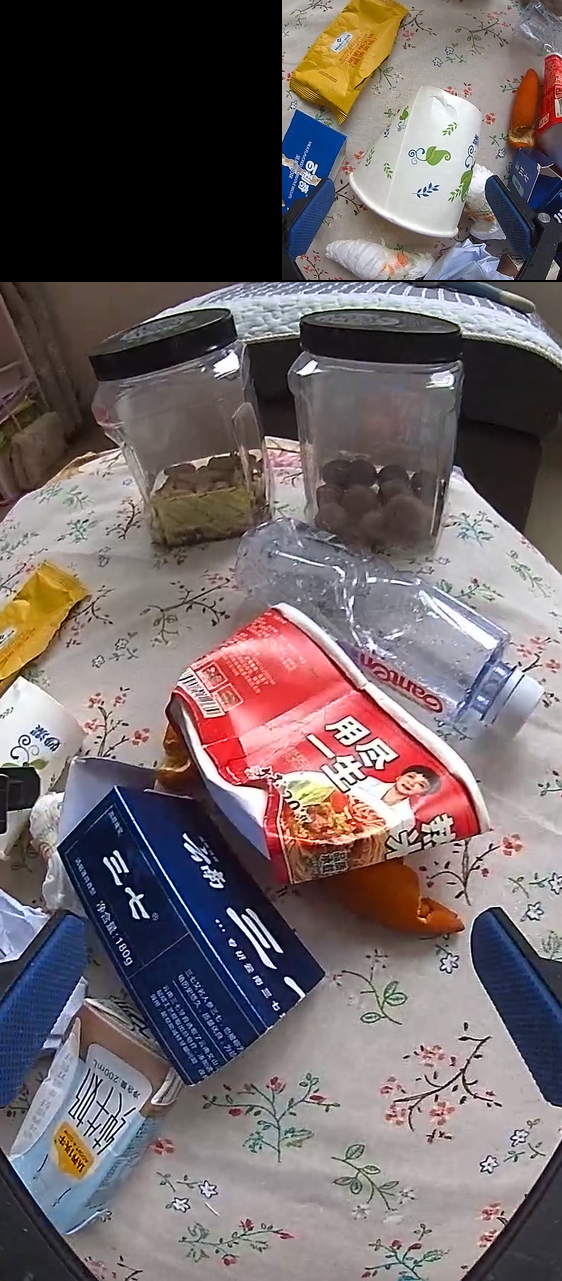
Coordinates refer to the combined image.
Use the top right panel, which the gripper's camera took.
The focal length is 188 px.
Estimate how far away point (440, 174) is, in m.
0.097
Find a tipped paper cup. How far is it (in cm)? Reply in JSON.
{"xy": [423, 163], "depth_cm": 9.8}
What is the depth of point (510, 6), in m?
0.178
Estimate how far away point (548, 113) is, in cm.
12.1
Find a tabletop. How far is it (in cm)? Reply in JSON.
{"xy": [444, 48], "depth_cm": 16.5}
